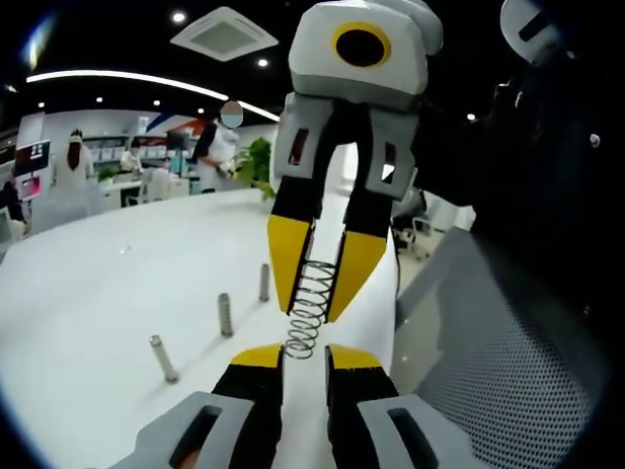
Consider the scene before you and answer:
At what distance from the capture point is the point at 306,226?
0.103m

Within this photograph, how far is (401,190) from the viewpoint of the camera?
0.105 metres

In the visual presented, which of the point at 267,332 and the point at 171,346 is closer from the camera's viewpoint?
the point at 171,346

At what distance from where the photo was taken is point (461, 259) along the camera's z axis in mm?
243

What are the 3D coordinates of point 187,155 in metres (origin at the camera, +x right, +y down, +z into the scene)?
(-2.480, -1.612, 3.571)

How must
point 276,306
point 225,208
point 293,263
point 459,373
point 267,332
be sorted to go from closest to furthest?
point 293,263, point 459,373, point 267,332, point 276,306, point 225,208

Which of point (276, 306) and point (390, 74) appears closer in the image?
point (390, 74)

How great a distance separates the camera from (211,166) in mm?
1515

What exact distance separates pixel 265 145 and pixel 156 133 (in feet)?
15.061

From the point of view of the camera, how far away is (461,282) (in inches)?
8.70

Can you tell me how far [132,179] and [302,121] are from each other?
3.399 m

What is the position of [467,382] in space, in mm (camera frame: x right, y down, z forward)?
(134, 124, 113)

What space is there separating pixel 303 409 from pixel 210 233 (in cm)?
54.5

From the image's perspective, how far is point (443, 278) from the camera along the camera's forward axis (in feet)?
0.867

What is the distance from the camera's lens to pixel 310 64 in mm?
89

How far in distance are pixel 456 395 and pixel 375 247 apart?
0.528ft

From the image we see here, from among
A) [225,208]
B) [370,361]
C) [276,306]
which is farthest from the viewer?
[225,208]

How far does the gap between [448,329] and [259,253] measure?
0.407m

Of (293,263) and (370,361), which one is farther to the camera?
(293,263)

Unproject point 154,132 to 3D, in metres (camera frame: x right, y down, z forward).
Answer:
(-3.515, -2.349, 3.431)

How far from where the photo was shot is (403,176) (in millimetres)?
106

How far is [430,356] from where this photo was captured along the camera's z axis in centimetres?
19.6

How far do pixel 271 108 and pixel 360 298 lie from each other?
5209mm
